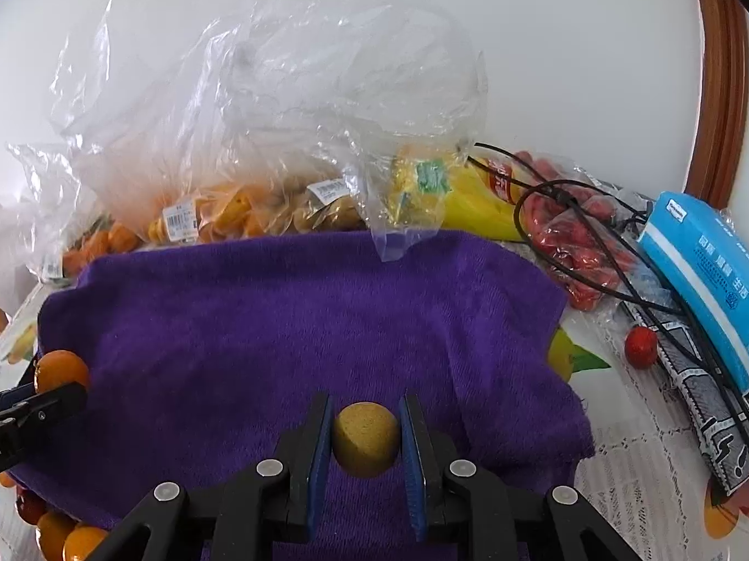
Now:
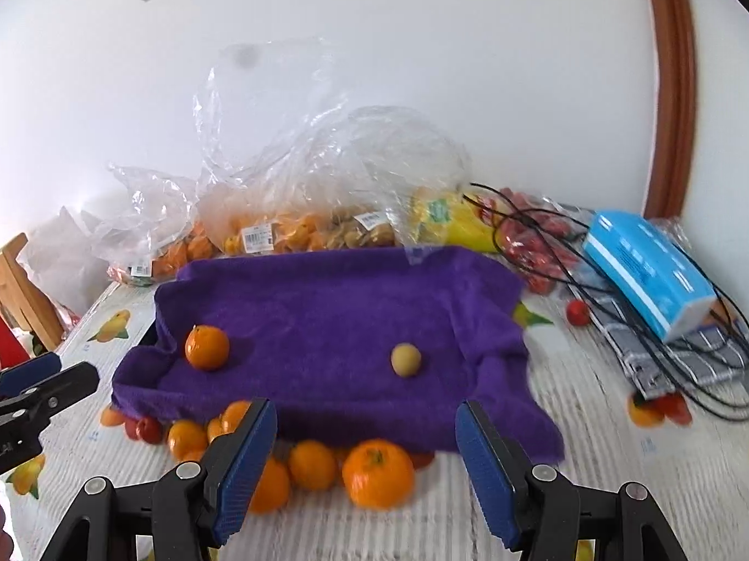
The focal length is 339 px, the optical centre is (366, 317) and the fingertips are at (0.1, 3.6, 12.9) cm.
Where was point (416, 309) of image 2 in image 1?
[393, 337]
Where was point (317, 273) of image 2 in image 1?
[247, 271]
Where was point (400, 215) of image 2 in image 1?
[370, 182]
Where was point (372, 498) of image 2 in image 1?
out of view
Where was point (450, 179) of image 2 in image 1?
[452, 120]
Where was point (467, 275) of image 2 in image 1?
[477, 280]
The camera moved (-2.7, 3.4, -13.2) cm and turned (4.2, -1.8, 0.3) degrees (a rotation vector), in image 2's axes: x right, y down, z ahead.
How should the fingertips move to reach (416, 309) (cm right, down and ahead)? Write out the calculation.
Same point in image 1: (393, 337)
Lens distortion: small
Corrected for the turn = (393, 337) rotated by (-4.2, 1.8, -0.3) degrees = (404, 362)
Parallax in y = 362 - 309 = 53 px
Pixels from centre = 362 - 317 = 45 px
Depth = (focal length * move down - pixels from centre * move ahead) / parallax = (339 * 3.4 - 45 * (-13.2)) / 53 = (1152.6 - (-594)) / 53 = 1746.6 / 53 = 33.0 cm
Right of the camera = (x - centre x) * depth / focal length = (416 - 366) * 33.0 / 339 = 4.9 cm
Down from the camera = (y - centre y) * depth / focal length = (309 - 317) * 33.0 / 339 = -0.8 cm
Offset = (right, down, depth) - fingertips = (4.9, -0.8, 33.0) - (0.1, 3.6, 12.9) = (4.8, -4.4, 20.1) cm
Between the fingers? no
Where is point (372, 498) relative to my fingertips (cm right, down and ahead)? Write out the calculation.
Same point in image 1: out of view, so can't triangulate
Depth: about 17.7 cm
Right of the camera: about 0.3 cm
Down from the camera: about 10.5 cm
Offset = (right, down, depth) - fingertips = (0.3, 10.5, 17.7) - (0.1, 3.6, 12.9) = (0.2, 6.9, 4.8) cm
Between the fingers? no
